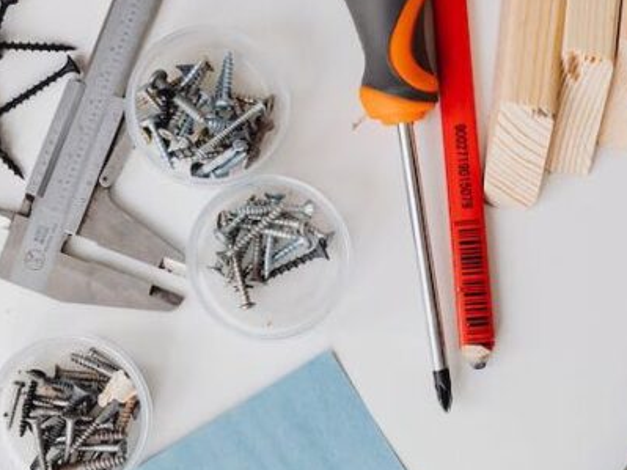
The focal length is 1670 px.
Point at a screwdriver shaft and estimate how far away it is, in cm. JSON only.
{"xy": [425, 260], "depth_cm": 61.1}
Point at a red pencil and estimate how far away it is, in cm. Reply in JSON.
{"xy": [454, 43], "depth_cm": 61.5}
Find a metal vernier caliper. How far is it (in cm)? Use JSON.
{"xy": [93, 104], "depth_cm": 62.8}
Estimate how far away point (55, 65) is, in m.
0.631
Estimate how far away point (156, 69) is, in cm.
62.7
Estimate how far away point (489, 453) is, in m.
0.616
